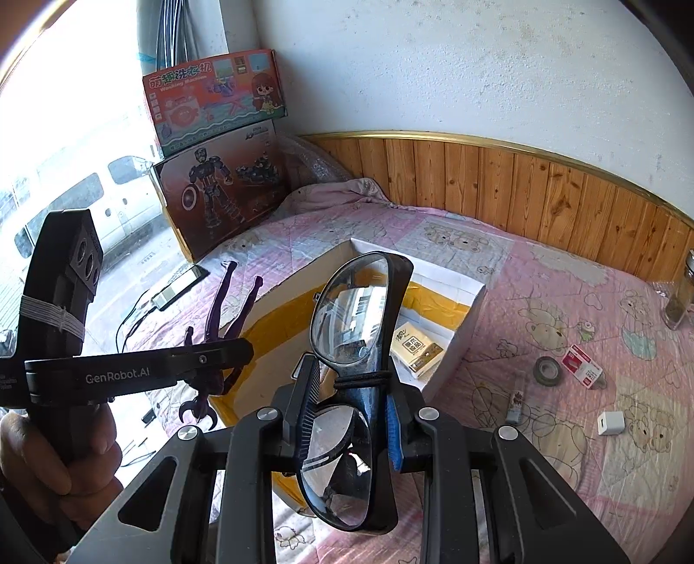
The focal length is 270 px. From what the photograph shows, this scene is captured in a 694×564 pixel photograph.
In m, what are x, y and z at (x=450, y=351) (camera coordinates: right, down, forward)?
(0.101, 0.056, 0.243)

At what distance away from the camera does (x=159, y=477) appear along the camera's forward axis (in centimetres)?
4.6

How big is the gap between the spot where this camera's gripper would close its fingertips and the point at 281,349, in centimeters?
28.2

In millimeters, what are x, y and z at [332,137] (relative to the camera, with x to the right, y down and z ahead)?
(-45, -510, 760)

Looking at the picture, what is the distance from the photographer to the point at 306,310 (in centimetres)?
39.9

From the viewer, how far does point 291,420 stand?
0.08 metres

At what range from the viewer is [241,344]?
0.17 meters

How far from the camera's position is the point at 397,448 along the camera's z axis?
7.1cm

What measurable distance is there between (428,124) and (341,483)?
734 mm

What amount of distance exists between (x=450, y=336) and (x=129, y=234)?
14.312 feet

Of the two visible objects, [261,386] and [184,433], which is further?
[261,386]

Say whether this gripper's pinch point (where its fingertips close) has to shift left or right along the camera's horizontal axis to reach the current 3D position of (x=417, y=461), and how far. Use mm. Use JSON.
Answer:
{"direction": "right", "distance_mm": 20}

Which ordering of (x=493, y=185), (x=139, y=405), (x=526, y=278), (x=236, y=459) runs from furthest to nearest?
(x=493, y=185)
(x=526, y=278)
(x=139, y=405)
(x=236, y=459)

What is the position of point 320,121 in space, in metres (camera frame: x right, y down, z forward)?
(-0.088, -0.574, 0.752)

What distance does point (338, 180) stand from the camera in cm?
79.6

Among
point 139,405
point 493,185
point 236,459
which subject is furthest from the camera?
point 493,185

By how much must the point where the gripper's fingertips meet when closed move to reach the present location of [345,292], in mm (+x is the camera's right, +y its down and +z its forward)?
(-2, -38, 18)

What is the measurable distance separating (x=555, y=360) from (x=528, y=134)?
0.49 m

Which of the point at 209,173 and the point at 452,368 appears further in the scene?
the point at 209,173

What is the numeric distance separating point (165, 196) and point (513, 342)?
854 millimetres

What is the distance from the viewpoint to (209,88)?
54.8cm

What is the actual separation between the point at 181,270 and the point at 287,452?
0.80 metres

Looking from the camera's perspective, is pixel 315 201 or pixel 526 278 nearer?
pixel 526 278

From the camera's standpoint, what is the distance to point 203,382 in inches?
5.77

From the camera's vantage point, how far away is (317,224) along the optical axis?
0.74 metres

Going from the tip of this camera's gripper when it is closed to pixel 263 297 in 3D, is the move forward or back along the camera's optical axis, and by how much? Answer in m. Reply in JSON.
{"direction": "forward", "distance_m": 0.202}

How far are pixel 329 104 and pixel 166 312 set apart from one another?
76.4 cm
